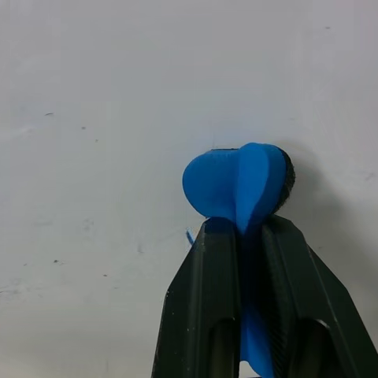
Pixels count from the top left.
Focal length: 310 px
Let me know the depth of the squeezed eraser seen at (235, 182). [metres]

0.088 m

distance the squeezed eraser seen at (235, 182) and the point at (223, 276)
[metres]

0.031 m

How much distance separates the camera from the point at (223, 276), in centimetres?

6.6 cm

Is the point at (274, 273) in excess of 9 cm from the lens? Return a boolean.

False

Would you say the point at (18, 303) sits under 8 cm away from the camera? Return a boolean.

False

